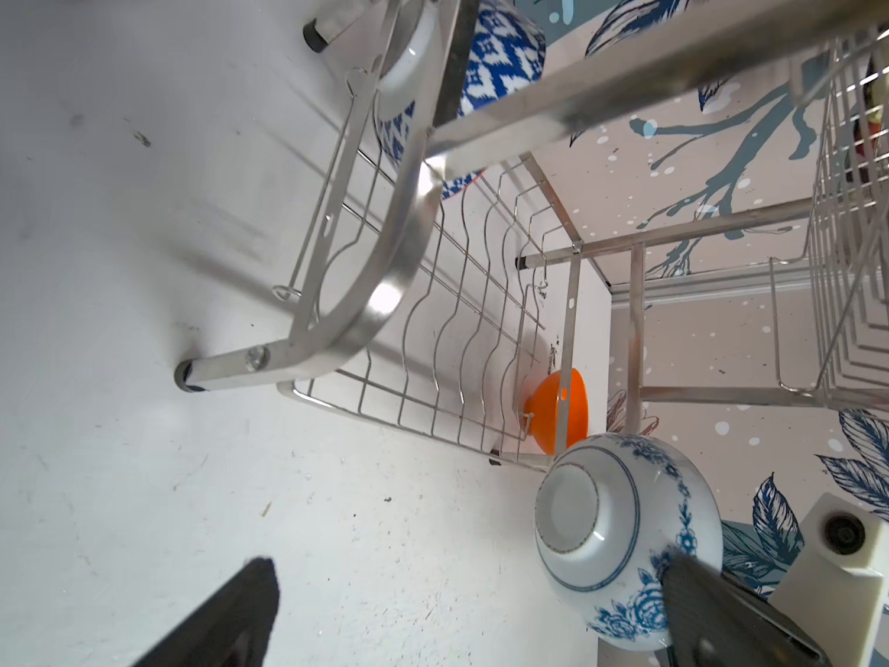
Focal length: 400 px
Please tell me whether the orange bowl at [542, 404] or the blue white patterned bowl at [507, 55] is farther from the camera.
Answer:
the orange bowl
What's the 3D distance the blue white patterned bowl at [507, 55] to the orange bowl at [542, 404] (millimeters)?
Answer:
about 345 millimeters
